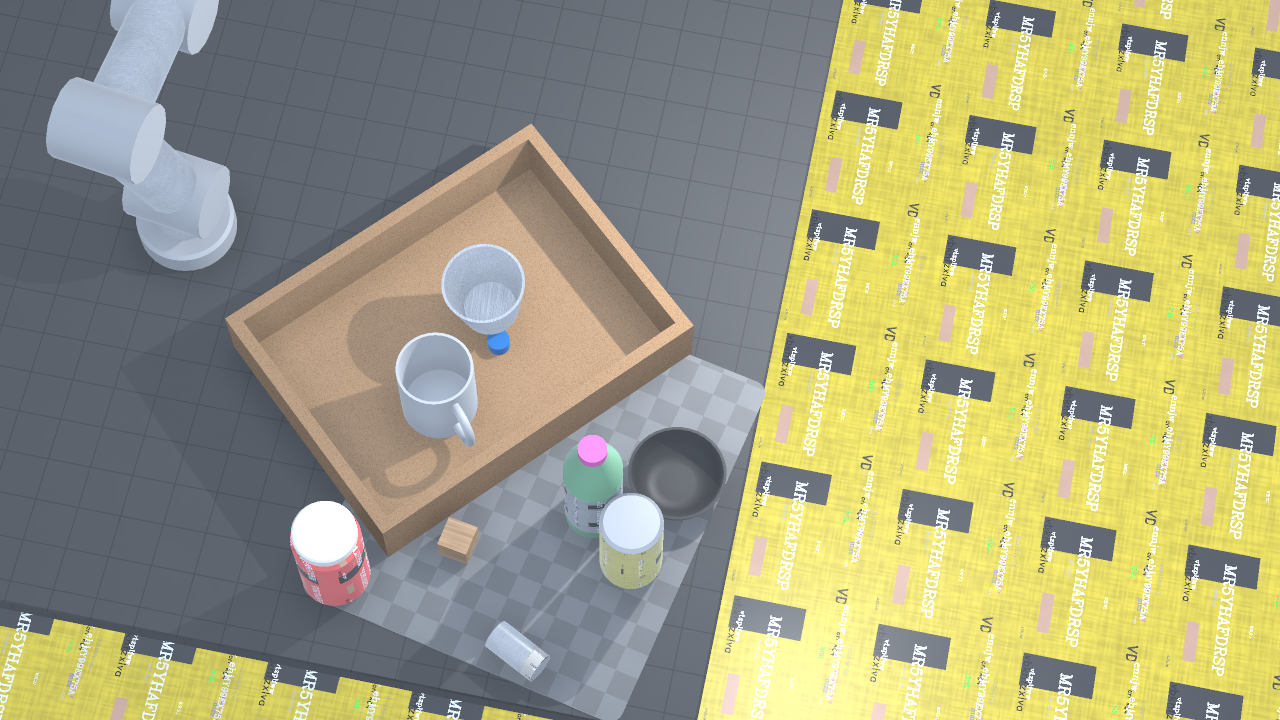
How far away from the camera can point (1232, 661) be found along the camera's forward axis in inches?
142.31

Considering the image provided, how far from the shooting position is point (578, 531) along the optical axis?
290.6cm

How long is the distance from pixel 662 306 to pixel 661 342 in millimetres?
42

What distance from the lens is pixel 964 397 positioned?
3758mm

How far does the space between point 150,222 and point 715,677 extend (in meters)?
1.035

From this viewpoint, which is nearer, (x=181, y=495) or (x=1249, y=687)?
(x=181, y=495)

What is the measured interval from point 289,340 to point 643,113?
47.9cm

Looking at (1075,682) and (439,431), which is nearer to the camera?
(439,431)

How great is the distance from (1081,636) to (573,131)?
1.048 m

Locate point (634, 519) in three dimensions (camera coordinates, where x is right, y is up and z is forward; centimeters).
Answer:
(-0.6, -16.2, 279.1)

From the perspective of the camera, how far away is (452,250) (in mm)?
3038

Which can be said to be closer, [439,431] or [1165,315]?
[439,431]

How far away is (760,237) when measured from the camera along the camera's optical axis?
10.013 feet

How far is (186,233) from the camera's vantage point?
2961 millimetres

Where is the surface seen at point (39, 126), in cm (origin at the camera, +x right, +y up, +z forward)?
(-67.8, 26.4, 309.8)

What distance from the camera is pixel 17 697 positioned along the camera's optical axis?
11.749 feet

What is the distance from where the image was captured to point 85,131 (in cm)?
264.9
